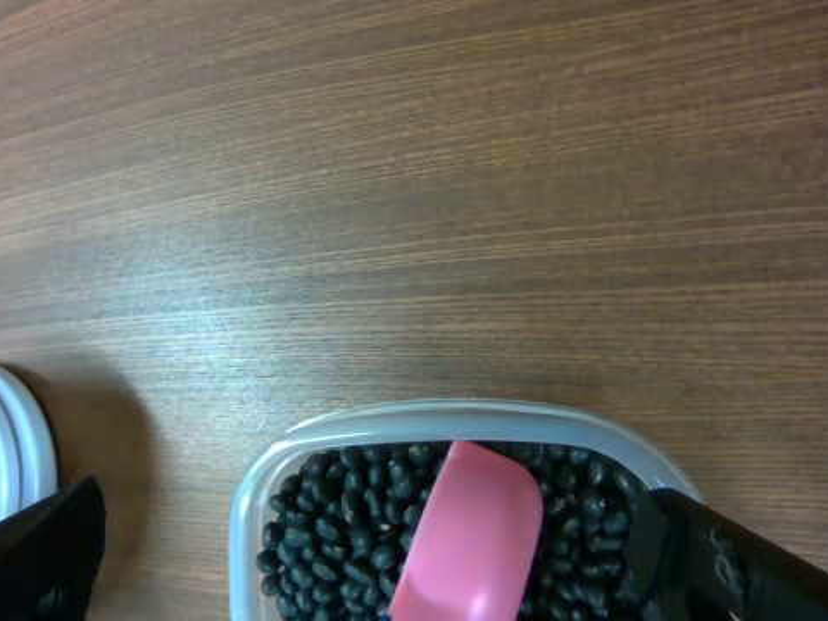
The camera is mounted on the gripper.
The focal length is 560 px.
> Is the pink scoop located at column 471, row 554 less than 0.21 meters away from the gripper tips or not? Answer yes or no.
yes
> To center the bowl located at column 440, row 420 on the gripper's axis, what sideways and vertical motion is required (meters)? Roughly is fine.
right: 0.02 / down: 0.04
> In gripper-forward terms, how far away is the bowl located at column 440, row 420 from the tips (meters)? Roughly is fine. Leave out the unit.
0.08
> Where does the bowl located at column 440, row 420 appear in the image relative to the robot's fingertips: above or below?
above
